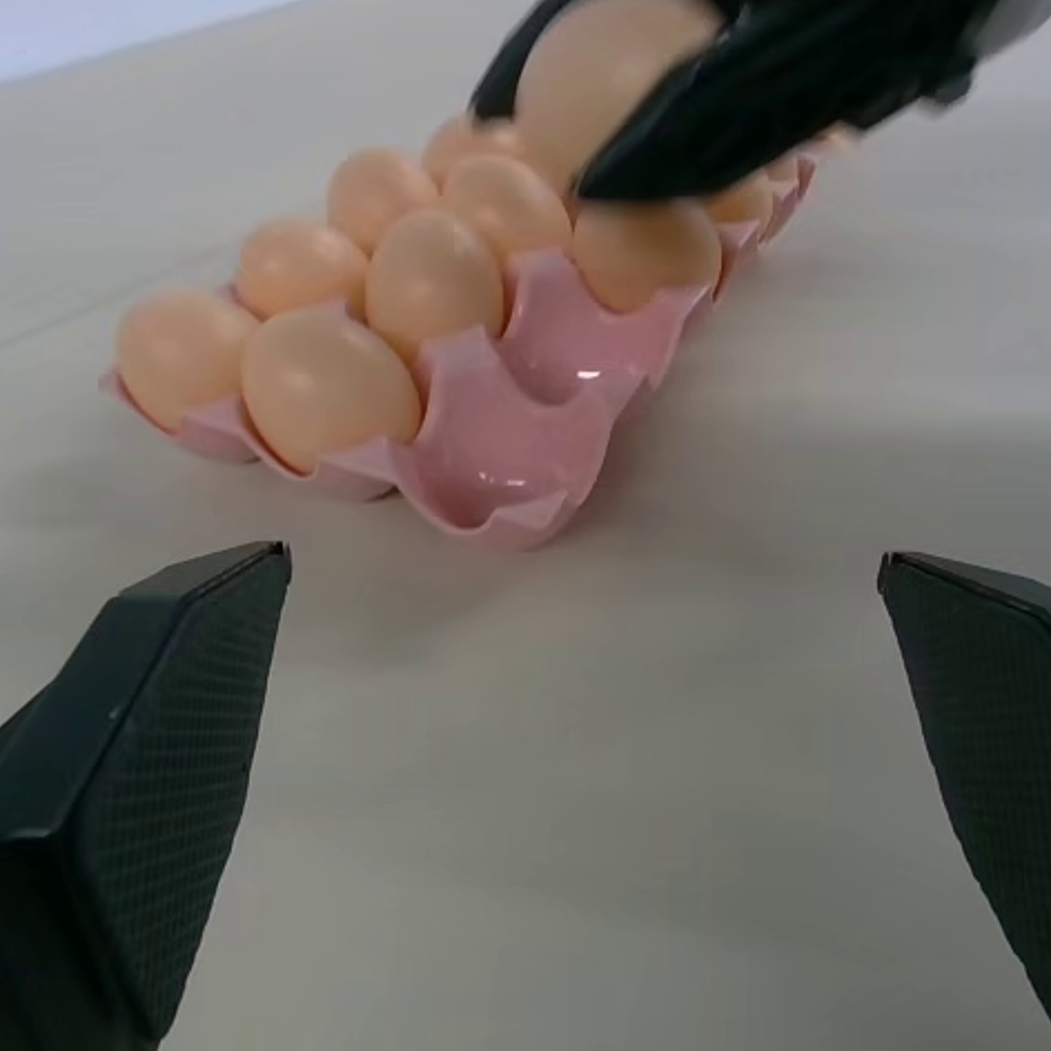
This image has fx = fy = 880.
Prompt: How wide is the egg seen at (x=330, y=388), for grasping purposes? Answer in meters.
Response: ~0.038 m

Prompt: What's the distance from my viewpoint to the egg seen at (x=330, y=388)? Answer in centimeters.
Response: ~19.2 cm

